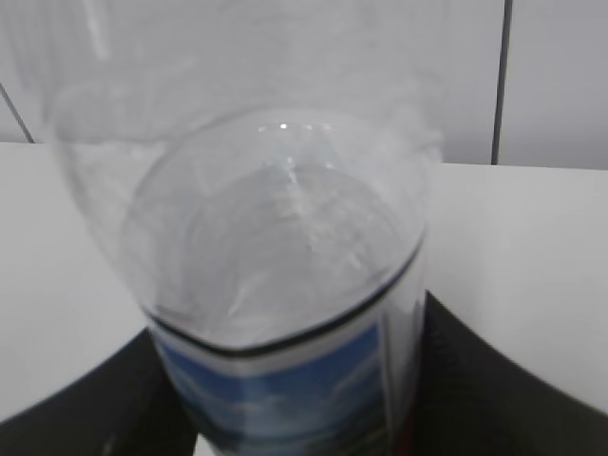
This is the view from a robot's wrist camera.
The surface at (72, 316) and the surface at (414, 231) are 19 centimeters apart.
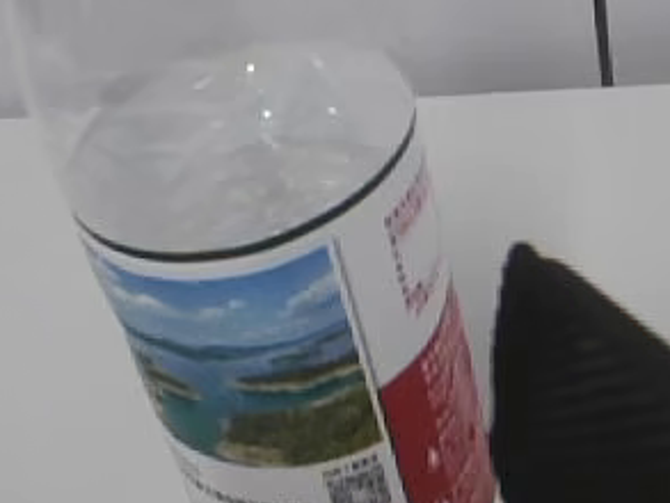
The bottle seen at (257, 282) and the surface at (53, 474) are 17 centimeters apart.
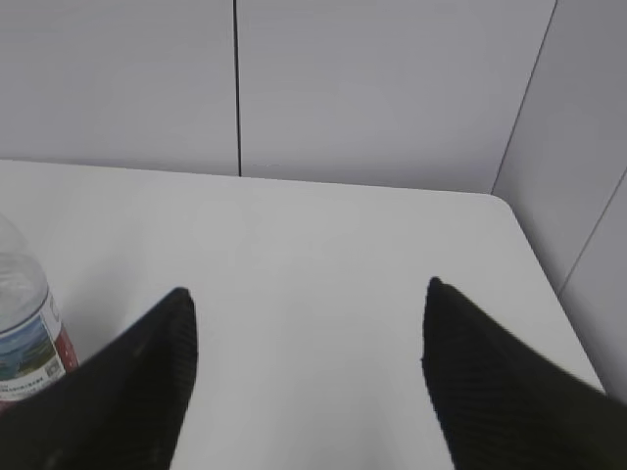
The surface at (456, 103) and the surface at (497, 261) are 22 centimeters apart.
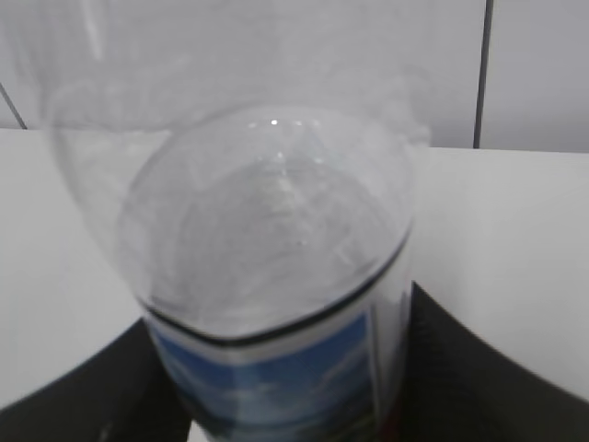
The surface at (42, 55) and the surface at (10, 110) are 9 centimeters apart.
